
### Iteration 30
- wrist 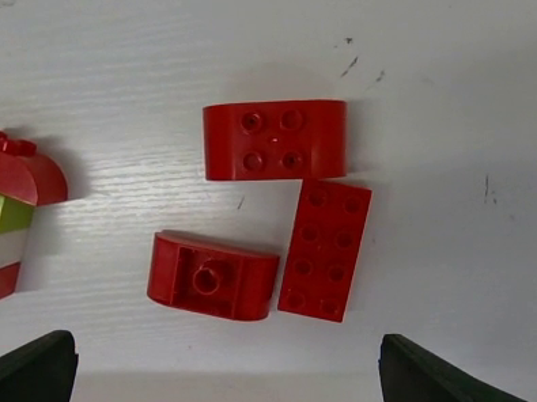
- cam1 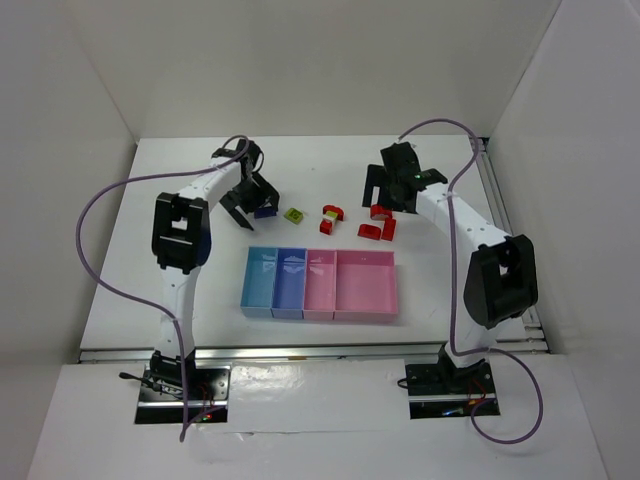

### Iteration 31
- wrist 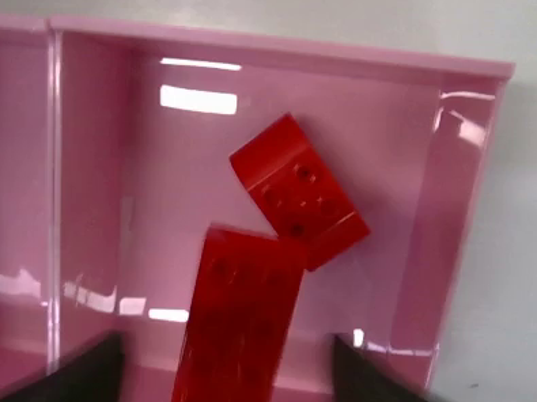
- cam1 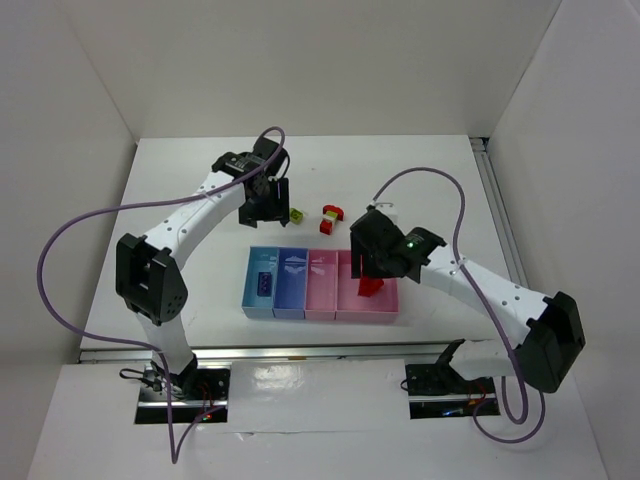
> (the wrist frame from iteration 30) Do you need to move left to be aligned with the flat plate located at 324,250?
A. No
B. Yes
A
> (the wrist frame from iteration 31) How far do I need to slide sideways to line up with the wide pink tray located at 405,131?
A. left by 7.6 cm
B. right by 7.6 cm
B
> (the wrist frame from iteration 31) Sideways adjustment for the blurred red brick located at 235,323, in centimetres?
right by 0.3 cm
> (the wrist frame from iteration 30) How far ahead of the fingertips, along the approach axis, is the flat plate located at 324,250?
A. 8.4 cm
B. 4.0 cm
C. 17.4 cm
A
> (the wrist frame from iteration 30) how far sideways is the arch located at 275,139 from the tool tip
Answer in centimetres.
right by 1.7 cm
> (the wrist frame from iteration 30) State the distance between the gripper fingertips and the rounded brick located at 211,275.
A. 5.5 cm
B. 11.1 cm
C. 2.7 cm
B
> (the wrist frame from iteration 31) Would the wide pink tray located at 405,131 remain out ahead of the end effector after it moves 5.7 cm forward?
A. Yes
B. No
A
